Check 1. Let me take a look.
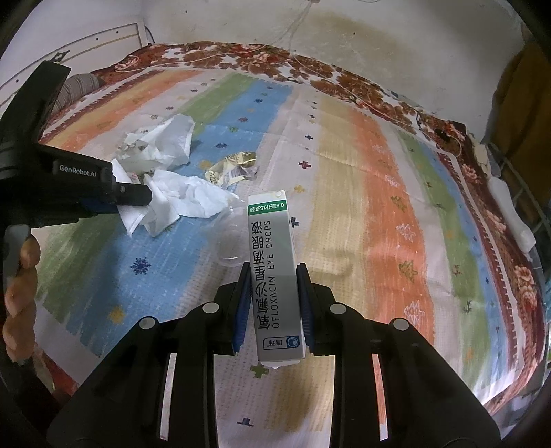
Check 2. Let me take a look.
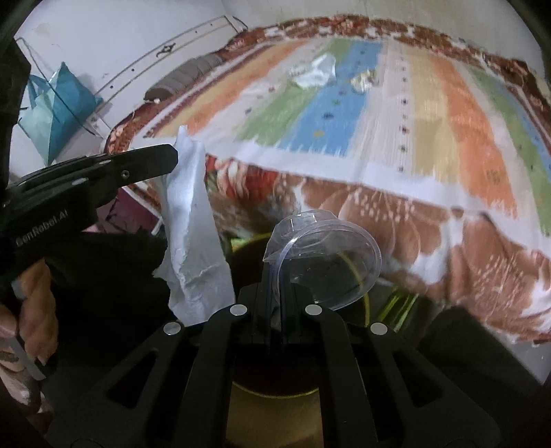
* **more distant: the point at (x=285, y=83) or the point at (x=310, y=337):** The point at (x=285, y=83)
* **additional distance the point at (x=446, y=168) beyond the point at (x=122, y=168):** 0.138 m
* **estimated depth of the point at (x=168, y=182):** 0.123 m
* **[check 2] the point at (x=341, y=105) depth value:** 0.368 m
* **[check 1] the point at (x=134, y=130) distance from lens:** 0.334 m
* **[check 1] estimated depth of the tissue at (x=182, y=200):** 0.221 m
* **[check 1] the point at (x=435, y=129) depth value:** 0.689 m
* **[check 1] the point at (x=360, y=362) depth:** 0.048 m
